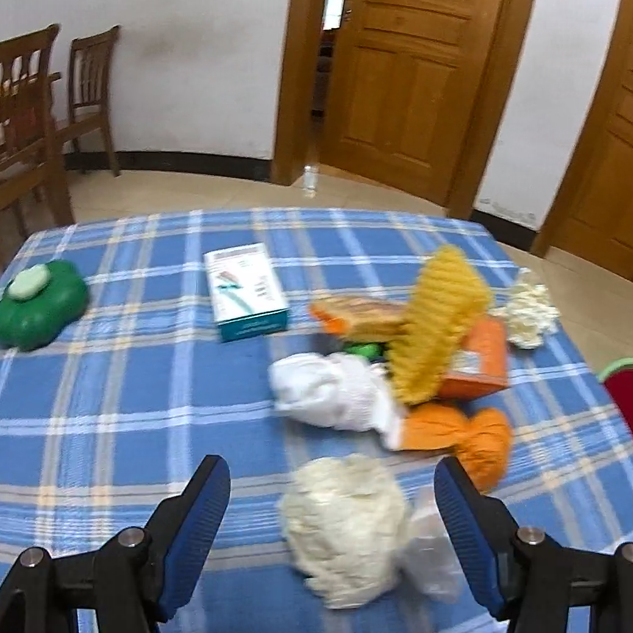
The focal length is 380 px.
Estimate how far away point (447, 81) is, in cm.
135.1
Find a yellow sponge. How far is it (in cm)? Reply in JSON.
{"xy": [450, 295], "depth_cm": 18.4}
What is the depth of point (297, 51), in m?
1.201
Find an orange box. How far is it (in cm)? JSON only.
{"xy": [478, 372], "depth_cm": 19.7}
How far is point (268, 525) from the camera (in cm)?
17.5
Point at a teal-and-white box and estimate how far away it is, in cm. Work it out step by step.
Position in the image: (244, 286)
Edge pixels: (210, 297), (279, 284)
Size in pixels = √((279 − 210)² + (297 − 284)²) = 70 px
Physical size ≈ 5.0 cm
Depth = focal length × physical size / size in pixels = 380 × 5.0 / 70 = 27.1 cm
